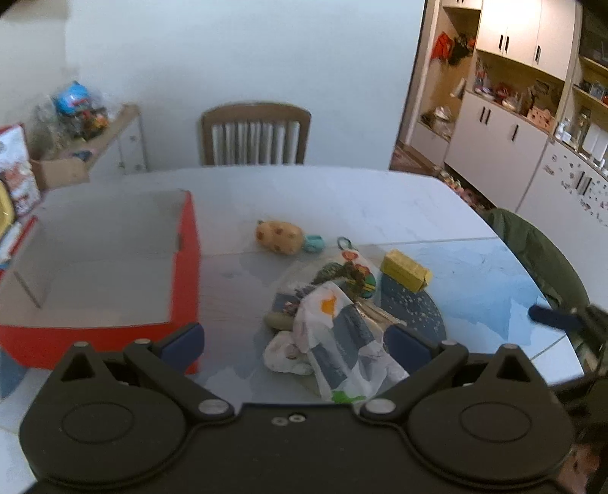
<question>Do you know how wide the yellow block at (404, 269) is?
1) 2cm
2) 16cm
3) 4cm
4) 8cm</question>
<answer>3</answer>
